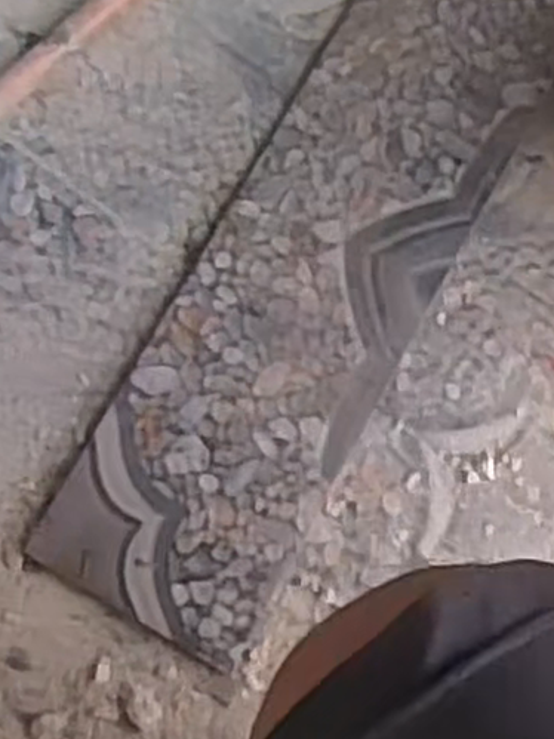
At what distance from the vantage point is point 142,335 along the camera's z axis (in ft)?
2.12

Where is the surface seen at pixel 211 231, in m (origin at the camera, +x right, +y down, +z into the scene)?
(-0.040, -0.084, 0.659)

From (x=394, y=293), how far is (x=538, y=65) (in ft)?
0.57

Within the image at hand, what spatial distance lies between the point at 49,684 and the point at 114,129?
1.077ft

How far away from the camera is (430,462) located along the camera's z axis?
0.64 m

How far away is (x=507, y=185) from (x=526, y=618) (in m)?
0.44

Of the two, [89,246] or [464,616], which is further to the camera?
[89,246]

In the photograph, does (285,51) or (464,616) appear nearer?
(464,616)

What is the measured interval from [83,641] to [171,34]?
0.37 meters

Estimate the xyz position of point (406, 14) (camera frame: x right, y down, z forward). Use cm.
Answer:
(8.1, -22.2, 67.3)

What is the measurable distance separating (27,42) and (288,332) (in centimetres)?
25.0

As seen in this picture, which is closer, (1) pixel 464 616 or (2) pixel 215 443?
(1) pixel 464 616

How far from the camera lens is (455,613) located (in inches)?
10.63

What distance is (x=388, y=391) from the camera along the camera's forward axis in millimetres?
643

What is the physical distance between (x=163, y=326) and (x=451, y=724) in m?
0.41

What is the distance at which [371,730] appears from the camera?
0.26m

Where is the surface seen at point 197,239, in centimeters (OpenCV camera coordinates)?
(-4.8, -7.9, 66.1)

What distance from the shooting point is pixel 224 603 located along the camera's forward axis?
0.61m

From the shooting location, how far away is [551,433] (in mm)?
644

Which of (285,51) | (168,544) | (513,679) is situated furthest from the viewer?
(285,51)

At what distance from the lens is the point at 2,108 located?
0.65m

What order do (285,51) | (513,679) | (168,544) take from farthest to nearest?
(285,51) > (168,544) > (513,679)

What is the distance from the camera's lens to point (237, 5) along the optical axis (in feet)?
2.26
